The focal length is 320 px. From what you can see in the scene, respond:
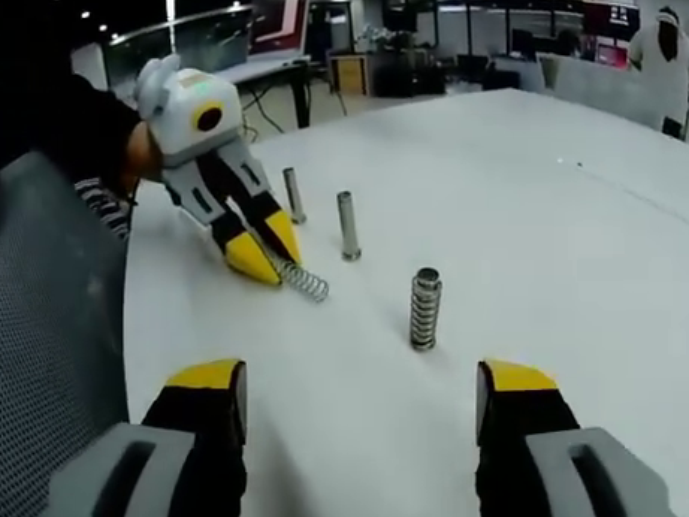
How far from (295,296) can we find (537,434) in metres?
0.199

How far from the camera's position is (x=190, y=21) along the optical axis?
11.776 ft

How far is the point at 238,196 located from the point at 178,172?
58mm

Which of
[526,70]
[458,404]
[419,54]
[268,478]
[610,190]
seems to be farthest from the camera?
[419,54]

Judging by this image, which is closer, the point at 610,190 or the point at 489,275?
the point at 489,275

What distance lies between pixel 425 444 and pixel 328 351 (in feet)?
0.277

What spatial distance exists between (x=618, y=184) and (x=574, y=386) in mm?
356

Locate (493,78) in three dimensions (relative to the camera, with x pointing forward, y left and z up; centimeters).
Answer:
(370.0, -218.8, 257.2)

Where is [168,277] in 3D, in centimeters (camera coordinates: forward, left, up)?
(27.5, 17.1, -2.2)

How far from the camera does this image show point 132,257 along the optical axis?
0.311 m

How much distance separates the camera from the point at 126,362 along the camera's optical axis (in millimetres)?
194

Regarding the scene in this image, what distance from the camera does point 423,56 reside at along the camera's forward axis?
4.077 meters

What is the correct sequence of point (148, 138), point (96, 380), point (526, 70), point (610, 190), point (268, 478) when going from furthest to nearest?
point (526, 70), point (610, 190), point (148, 138), point (96, 380), point (268, 478)

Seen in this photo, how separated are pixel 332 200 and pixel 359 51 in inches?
202.76

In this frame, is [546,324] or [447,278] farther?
[447,278]

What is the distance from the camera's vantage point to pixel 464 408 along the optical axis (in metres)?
0.150

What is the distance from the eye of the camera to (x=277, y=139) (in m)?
0.601

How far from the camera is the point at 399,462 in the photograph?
0.133 metres

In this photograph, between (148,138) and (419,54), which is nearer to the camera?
(148,138)

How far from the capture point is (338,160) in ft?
1.507

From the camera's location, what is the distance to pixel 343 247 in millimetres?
266

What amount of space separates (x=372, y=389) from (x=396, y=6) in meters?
6.132

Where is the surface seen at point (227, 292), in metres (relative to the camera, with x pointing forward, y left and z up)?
(0.251, 0.097, -0.029)
